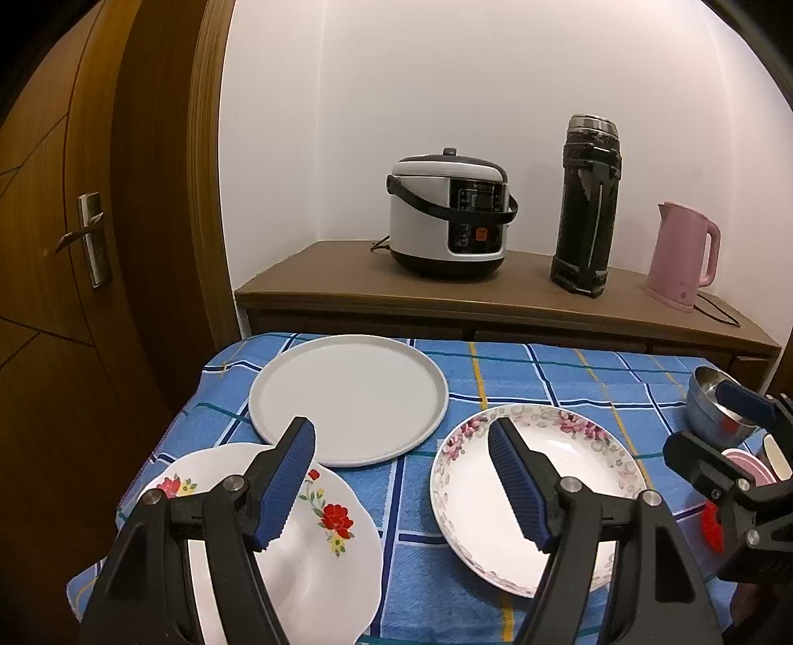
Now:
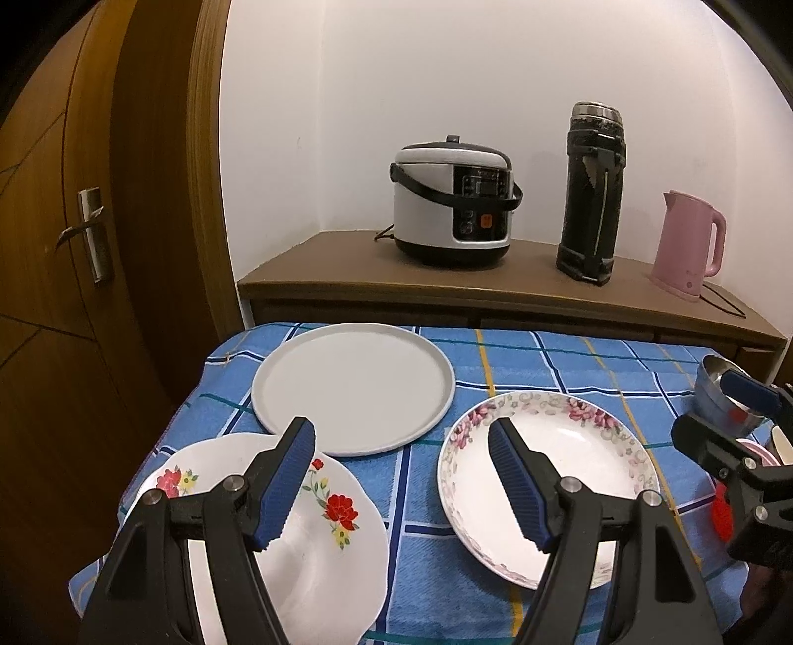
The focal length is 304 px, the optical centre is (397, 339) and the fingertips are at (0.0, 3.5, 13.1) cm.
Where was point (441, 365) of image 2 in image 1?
[435, 377]
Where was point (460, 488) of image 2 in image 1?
[452, 498]
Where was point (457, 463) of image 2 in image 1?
[449, 474]
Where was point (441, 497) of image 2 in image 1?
[434, 507]
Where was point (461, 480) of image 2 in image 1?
[453, 491]
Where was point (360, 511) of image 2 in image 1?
[355, 520]
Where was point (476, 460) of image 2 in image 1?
[468, 470]
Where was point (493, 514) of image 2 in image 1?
[484, 524]
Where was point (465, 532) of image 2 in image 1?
[457, 541]
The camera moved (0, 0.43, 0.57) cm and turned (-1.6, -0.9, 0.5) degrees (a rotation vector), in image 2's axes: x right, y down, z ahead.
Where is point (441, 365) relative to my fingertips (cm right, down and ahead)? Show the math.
Same point in image 1: (435, 377)
Lens distortion: small
Corrected for the turn = (435, 377) rotated by (1.6, 0.9, -0.5) degrees = (440, 368)
Shift in y = 368 - 365 = 3 px, too small to triangulate
Depth ~ 29.5 cm
Right of the camera = (x - centre x) * depth / focal length = (441 - 397) * 29.5 / 304 = 4.3 cm
Down from the camera = (y - centre y) * depth / focal length = (365 - 339) * 29.5 / 304 = 2.5 cm
From the fingertips = (right, down, depth) - fingertips = (4.3, 2.5, 29.5) - (0.0, 3.5, 13.1) = (4.3, -1.0, 16.4) cm
Would closing now pinch that exact spot? no
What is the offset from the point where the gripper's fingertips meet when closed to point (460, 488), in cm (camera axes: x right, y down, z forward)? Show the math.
Same point in image 1: (452, 498)
Lens distortion: too large to triangulate
Depth ~ 17.0 cm
Right of the camera ~ 3.9 cm
Down from the camera ~ 9.2 cm
From the fingertips = (right, down, depth) - fingertips = (3.9, 9.2, 17.0) - (0.0, 3.5, 13.1) = (3.9, 5.7, 3.9) cm
Would closing now pinch that exact spot? no
